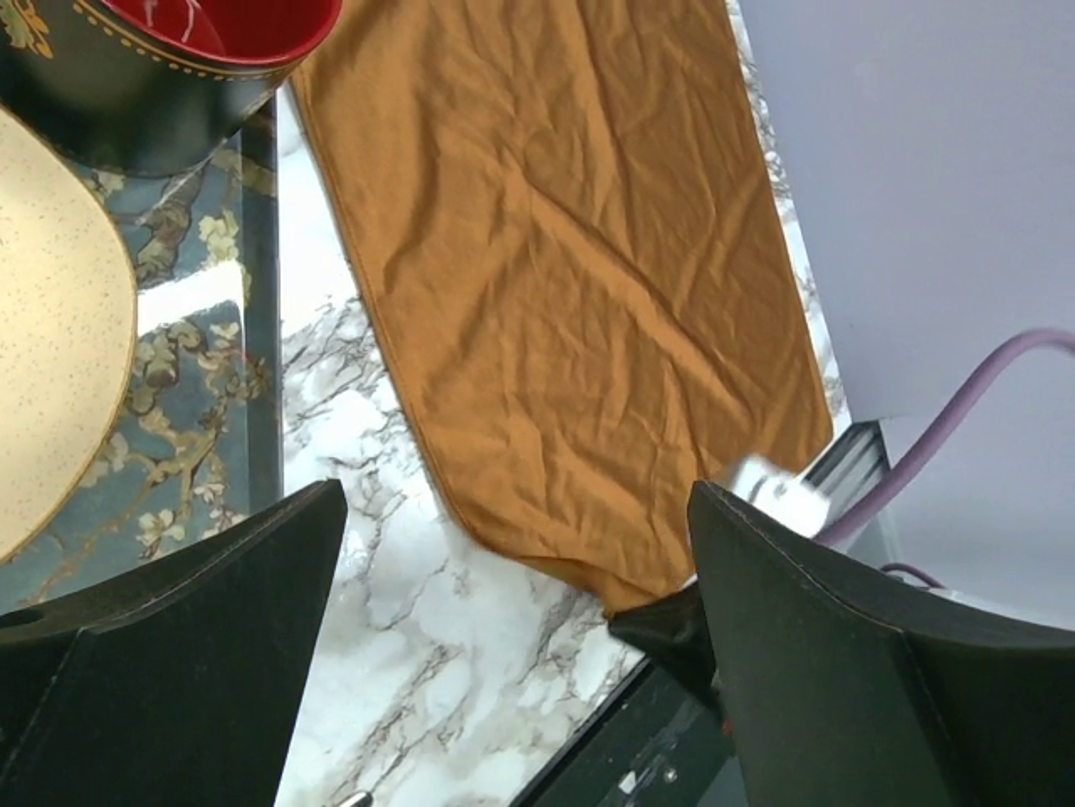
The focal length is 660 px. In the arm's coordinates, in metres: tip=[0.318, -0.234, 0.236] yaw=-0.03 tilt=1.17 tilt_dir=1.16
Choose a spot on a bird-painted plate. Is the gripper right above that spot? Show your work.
Bird-painted plate: at (69, 295)
Where the gripper would land: (229, 501)
Offset right in the image ≈ -0.071 m
Offset up in the image ≈ 0.079 m
Image right, in the arm's axes = (cos(yaw), sin(yaw)) = (cos(-0.03), sin(-0.03)) = (1.000, -0.030)
Image up, in the arm's axes = (-sin(yaw), cos(yaw)) = (0.030, 1.000)
Move = offset right × image right + offset up × image up = -0.071 × (1.000, -0.030) + 0.079 × (0.030, 1.000) = (-0.069, 0.081) m
New position = tip + move = (0.318, -0.234) + (-0.069, 0.081) = (0.249, -0.153) m
Distance to move = √((-0.069)² + 0.081²) = 0.106 m
Lined up (within 0.02 m)? 0.106 ≥ 0.02, so no
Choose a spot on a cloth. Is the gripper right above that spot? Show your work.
Cloth: at (543, 167)
Where the gripper would land: (229, 501)
Offset right in the image ≈ 0.193 m
Offset up in the image ≈ 0.235 m
Image right, in the arm's axes = (cos(yaw), sin(yaw)) = (cos(-0.03), sin(-0.03)) = (1.000, -0.030)
Image up, in the arm's axes = (-sin(yaw), cos(yaw)) = (0.030, 1.000)
Move = offset right × image right + offset up × image up = 0.193 × (1.000, -0.030) + 0.235 × (0.030, 1.000) = (0.200, 0.229) m
New position = tip + move = (0.318, -0.234) + (0.200, 0.229) = (0.518, -0.005) m
Distance to move = √(0.200² + 0.229²) = 0.304 m
Lined up (within 0.02 m)? 0.304 ≥ 0.02, so no
